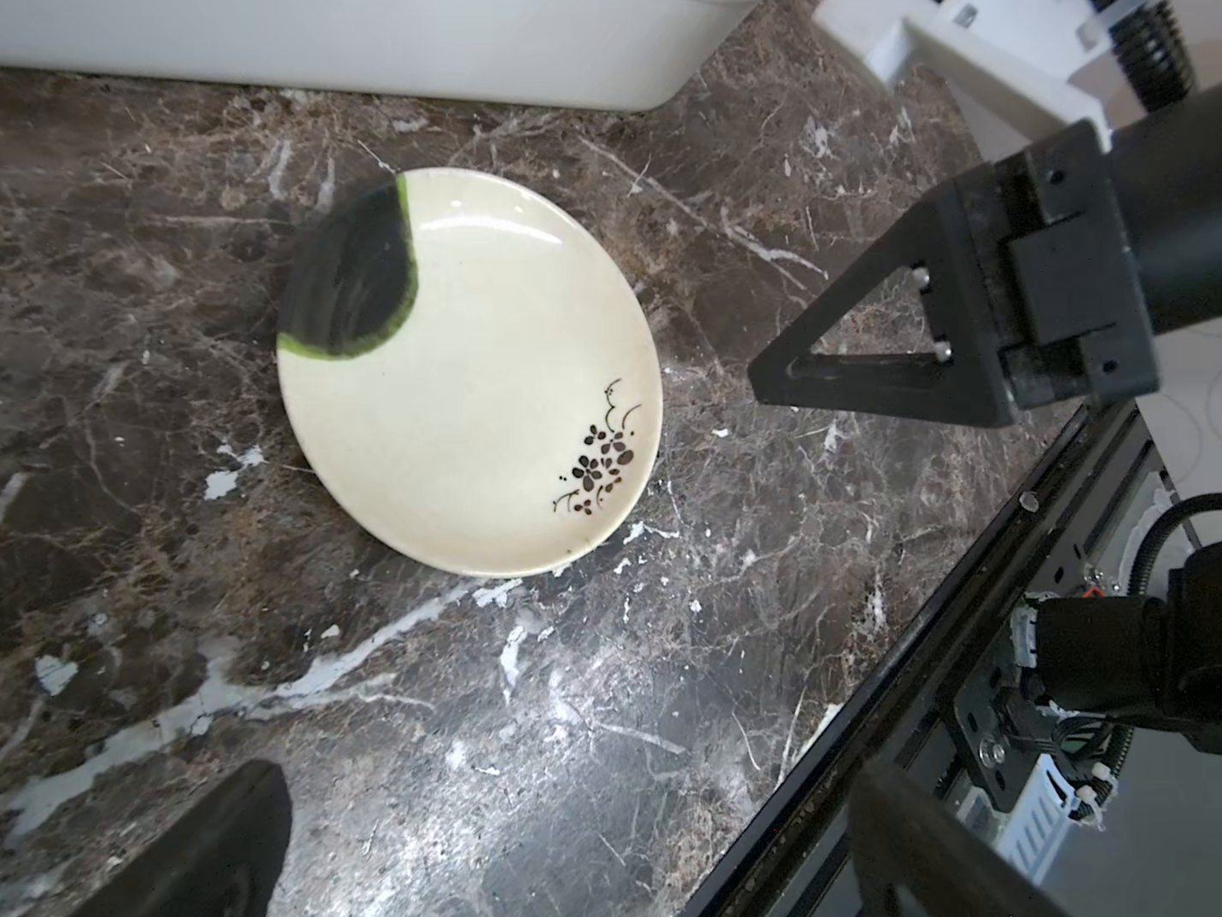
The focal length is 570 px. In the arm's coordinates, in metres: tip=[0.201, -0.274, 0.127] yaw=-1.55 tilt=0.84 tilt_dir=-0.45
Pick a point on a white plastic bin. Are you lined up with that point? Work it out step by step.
White plastic bin: pixel (526, 30)
Going straight down, the gripper lands at: (405, 716)
Gap right in the image ≈ 0.018 m
Gap up in the image ≈ 0.231 m
Image right, in the arm's axes = (cos(yaw), sin(yaw)) = (cos(-1.55), sin(-1.55)) = (0.021, -1.000)
Image up, in the arm's axes = (-sin(yaw), cos(yaw)) = (1.000, 0.021)
Move = gap right × image right + gap up × image up = 0.018 × (0.021, -1.000) + 0.231 × (1.000, 0.021) = (0.231, -0.013) m
Target = tip + move = (0.201, -0.274) + (0.231, -0.013) = (0.432, -0.287) m
Distance to move = √(0.231² + (-0.013)²) = 0.231 m
Lined up (within 0.02 m)? 0.231 ≥ 0.02, so no
